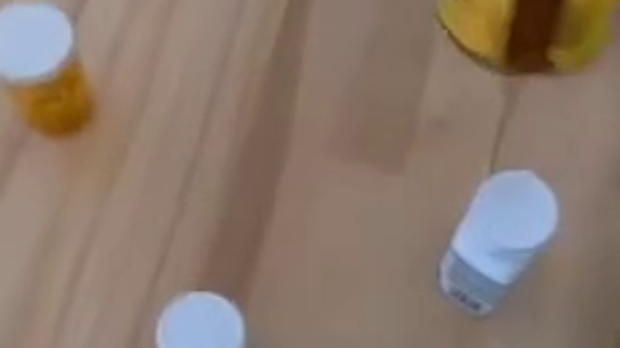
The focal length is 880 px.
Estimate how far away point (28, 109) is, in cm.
46.4
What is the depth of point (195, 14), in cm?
52.6
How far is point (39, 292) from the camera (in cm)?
45.8
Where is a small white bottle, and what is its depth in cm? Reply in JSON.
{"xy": [508, 227], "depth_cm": 40.0}
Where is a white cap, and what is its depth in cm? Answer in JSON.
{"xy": [203, 327], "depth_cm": 37.9}
